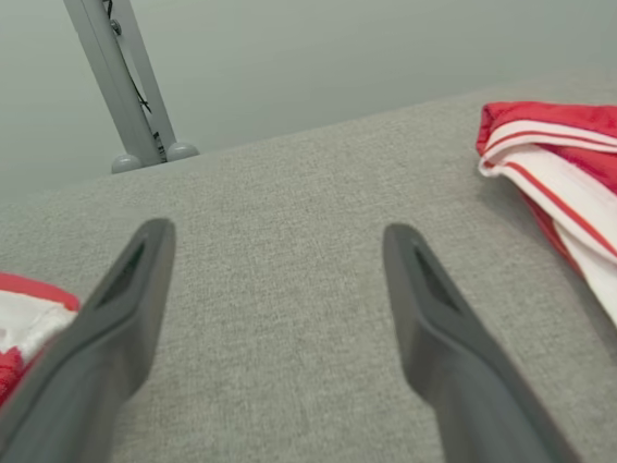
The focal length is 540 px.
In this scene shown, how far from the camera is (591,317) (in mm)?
185

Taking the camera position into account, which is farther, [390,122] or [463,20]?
[463,20]

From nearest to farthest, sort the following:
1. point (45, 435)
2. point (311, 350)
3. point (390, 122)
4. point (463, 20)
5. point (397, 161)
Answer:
point (45, 435) < point (311, 350) < point (397, 161) < point (390, 122) < point (463, 20)

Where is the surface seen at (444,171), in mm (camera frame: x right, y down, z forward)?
(70, -31, 275)

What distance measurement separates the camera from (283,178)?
29.9 cm

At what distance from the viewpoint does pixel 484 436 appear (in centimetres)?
6.8

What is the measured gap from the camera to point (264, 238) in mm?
252

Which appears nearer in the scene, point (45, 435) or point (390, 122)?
point (45, 435)

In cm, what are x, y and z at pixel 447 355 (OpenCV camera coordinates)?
(2.0, 1.8, 7.8)

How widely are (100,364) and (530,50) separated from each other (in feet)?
2.145

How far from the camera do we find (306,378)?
7.17 inches

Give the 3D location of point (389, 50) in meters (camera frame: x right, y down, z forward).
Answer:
(0.091, -0.207, 0.599)

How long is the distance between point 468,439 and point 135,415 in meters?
0.141

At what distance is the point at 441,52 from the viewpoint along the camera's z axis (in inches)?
23.90

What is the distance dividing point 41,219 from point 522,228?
267mm

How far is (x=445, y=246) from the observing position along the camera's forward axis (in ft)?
0.742

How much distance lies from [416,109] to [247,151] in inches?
4.60

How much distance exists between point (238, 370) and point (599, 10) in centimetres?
61.7

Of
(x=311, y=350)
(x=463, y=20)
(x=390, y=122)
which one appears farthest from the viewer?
(x=463, y=20)

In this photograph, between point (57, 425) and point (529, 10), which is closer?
point (57, 425)

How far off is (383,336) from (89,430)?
5.33 inches

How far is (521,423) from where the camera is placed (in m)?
0.068

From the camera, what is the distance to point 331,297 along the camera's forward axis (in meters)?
0.211
